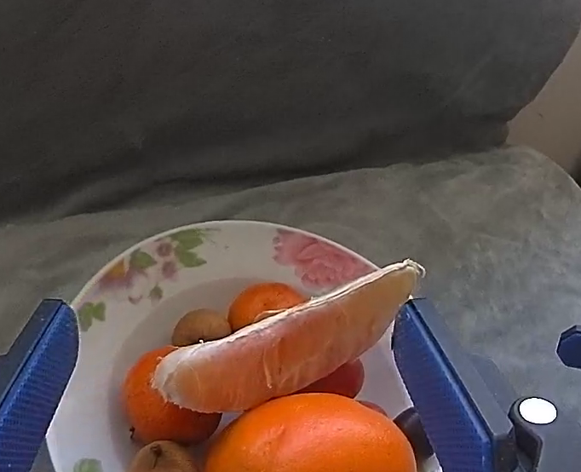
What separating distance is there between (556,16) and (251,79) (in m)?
0.27

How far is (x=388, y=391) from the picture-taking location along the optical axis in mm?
238

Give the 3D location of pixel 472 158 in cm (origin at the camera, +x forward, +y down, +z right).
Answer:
(43.0, -6.3, 15.8)

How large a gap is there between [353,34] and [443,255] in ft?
0.49

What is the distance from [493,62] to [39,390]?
1.280ft

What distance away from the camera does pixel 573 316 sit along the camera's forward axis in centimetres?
32.9

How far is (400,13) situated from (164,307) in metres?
0.22

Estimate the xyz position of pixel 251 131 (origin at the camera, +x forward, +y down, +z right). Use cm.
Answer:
(31.5, -6.4, -2.4)

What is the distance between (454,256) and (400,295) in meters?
0.14

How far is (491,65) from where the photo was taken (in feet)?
1.24

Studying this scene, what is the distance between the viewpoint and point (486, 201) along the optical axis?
0.38 metres

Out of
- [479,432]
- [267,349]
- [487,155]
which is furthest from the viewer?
[487,155]

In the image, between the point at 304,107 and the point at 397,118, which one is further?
the point at 397,118

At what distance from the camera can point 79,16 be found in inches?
7.93

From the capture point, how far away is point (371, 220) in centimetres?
33.2

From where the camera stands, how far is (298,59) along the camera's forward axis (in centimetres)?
28.6

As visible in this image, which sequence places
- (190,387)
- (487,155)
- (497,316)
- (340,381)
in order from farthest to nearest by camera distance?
(487,155) > (497,316) > (340,381) > (190,387)

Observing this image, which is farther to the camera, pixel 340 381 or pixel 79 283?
pixel 79 283

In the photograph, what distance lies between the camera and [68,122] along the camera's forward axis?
244 millimetres

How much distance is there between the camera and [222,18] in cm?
24.1

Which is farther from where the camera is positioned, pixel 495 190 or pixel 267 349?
pixel 495 190

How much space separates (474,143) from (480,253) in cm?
14.2

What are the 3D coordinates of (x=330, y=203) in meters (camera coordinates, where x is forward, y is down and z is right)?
(0.329, -0.020, 0.025)
